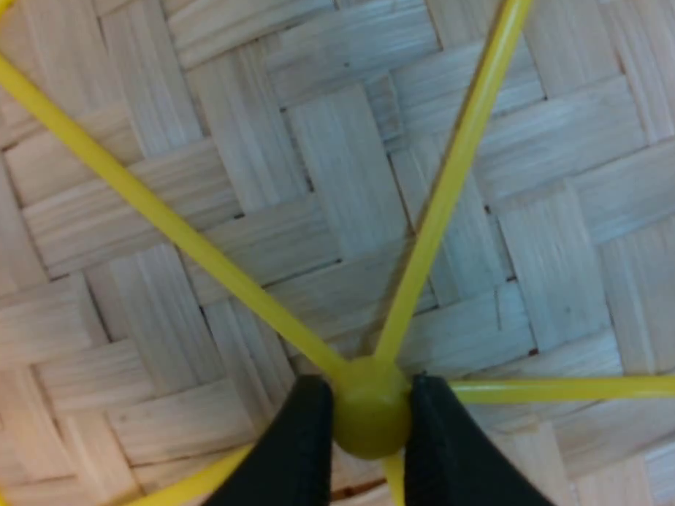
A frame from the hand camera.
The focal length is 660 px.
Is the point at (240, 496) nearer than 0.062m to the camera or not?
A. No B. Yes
A. No
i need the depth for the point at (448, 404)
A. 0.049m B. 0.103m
B. 0.103m
